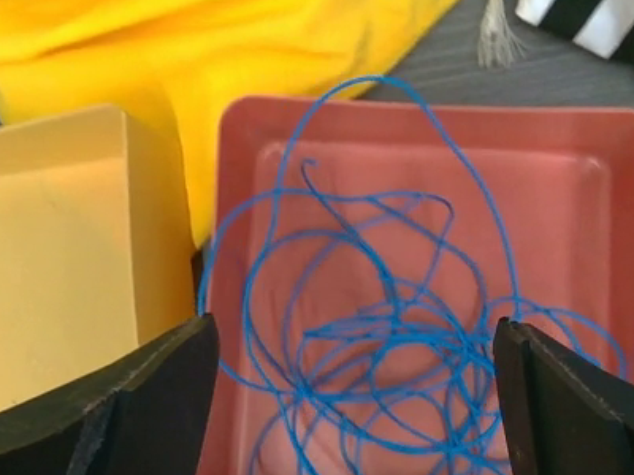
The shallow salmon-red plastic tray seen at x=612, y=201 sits 28.6 cm from the camera.
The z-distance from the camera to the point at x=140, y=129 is 26.6 cm.
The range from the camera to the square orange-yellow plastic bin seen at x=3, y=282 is 32.7 cm.
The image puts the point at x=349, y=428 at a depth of 29.5 cm.
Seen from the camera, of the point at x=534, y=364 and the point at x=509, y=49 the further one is the point at x=509, y=49.
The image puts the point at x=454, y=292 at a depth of 29.8 cm.
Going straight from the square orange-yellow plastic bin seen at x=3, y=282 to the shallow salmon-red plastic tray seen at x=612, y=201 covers 30.5 cm.
